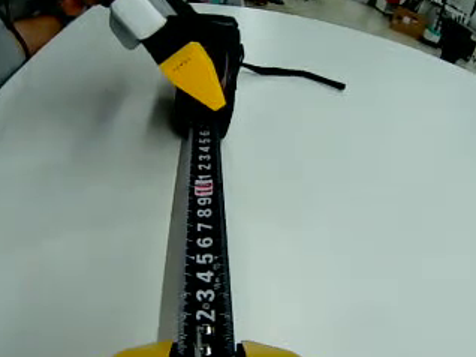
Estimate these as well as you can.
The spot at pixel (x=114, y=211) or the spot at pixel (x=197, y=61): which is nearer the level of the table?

The spot at pixel (x=114, y=211).

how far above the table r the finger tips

2.1 cm.

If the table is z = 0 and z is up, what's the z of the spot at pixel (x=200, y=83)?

5.3 cm.

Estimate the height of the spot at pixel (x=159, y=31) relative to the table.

8.5 cm.

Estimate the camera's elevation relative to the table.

15.5 cm.

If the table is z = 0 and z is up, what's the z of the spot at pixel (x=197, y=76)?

5.8 cm.

